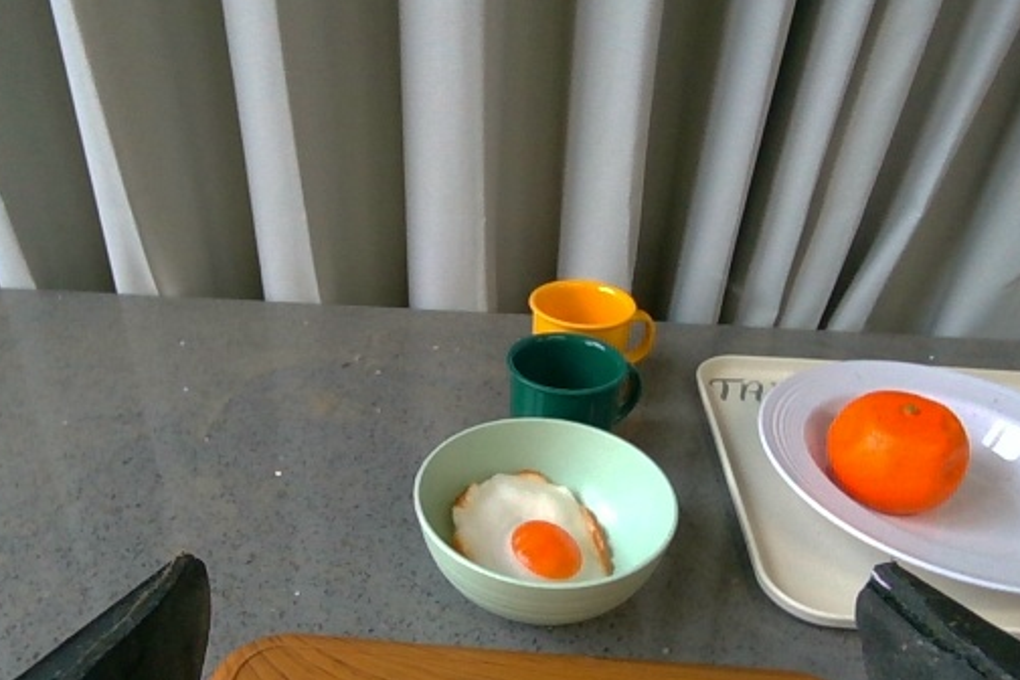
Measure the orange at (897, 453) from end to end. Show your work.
True size ~ 7.0 cm
Endpoints: (897, 391), (897, 513)
Apparent size = 513 - 391 = 122 px
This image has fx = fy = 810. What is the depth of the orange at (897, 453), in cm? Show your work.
Depth = focal length * true size / apparent size = 810 * 7.0 / 122 = 46.5 cm
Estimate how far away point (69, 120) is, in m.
0.675
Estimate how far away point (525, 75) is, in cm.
60.5
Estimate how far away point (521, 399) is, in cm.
48.7
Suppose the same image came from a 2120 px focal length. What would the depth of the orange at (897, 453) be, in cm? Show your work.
Depth = focal length * true size / apparent size = 2120 * 7.0 / 122 = 121.6 cm
